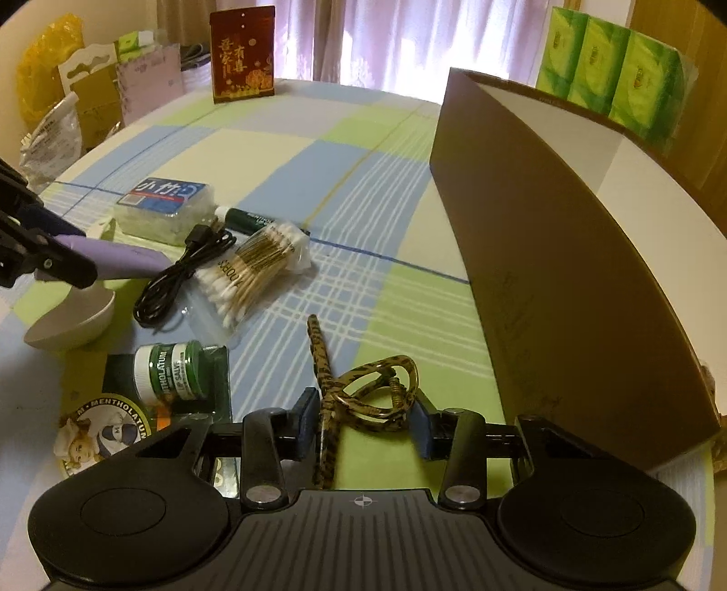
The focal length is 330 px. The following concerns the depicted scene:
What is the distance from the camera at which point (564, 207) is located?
12.1 centimetres

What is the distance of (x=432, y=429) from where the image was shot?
0.317 feet

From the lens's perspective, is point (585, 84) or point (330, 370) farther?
point (585, 84)

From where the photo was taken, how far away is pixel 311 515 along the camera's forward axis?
0.168ft

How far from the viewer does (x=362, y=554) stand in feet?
0.14

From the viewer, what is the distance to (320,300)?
21.4cm

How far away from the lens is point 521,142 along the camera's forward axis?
0.15 m

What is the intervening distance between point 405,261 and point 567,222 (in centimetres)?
13.6

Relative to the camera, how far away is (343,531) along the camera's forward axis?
0.05 meters

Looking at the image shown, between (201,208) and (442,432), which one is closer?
(442,432)

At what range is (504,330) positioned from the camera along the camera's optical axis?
0.18m

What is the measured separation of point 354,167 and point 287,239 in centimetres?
16.1

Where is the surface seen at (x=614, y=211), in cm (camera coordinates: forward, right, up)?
(32.6, 31.5, 12.8)

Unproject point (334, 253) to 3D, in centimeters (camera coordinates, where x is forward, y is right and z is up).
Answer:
(24.3, -2.0, 4.3)

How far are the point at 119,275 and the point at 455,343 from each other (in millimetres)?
216

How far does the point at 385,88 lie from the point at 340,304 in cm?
144.0

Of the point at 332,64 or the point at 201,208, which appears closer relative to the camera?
the point at 201,208

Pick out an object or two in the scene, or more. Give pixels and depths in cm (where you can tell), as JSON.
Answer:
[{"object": "green lip-salve jar", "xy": [171, 371], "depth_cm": 14.1}, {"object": "white spoon", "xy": [68, 318]}, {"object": "big brown cardboard box", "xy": [568, 273], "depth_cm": 12.1}]
